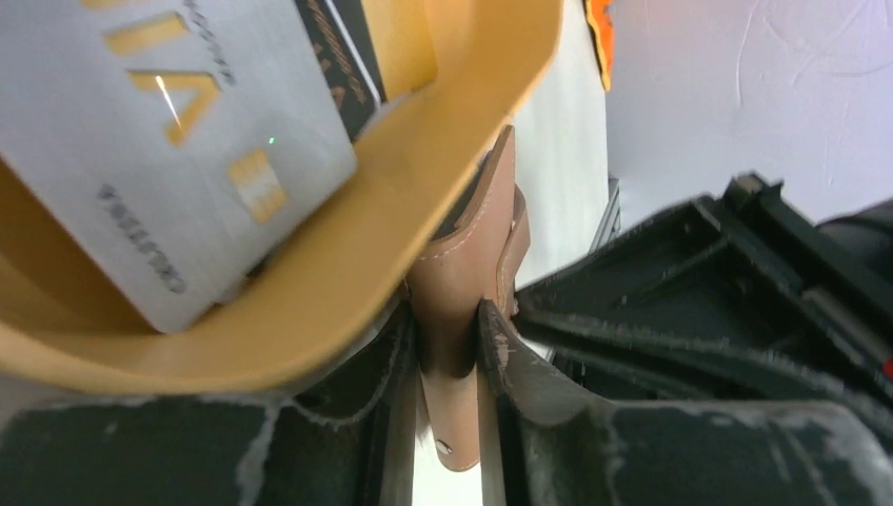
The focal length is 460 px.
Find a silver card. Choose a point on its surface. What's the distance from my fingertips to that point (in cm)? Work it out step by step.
Where the fingertips would meet: pixel (447, 311), depth ≈ 14.9 cm
Silver card: pixel (158, 137), depth ≈ 6.4 cm
Ahead = object depth − fingertip depth = 6.4 − 14.9 = -8.5 cm
Right of the fingertips ≈ -4.0 cm
Down from the fingertips ≈ -3.5 cm
Total distance = √(ahead² + right² + down²) = √((-8.5)² + (-4.0)² + (-3.5)²) = 10.0 cm
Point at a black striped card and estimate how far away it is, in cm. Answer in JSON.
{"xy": [337, 53], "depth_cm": 9.6}
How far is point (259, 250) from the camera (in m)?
0.081
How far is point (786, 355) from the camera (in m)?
0.146
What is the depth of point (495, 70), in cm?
15.5
